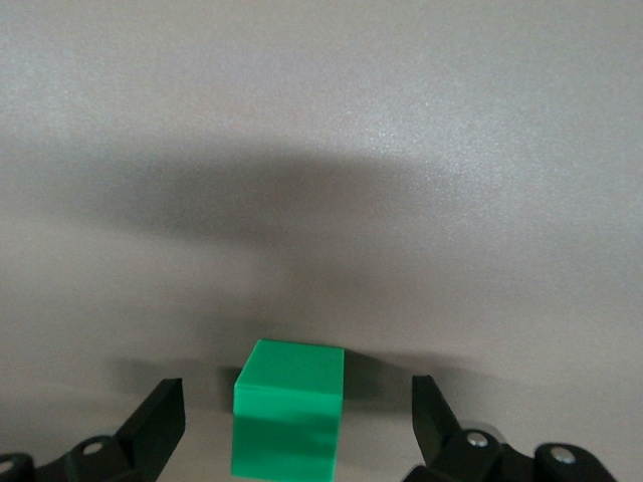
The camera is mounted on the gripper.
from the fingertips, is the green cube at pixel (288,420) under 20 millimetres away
Nope.
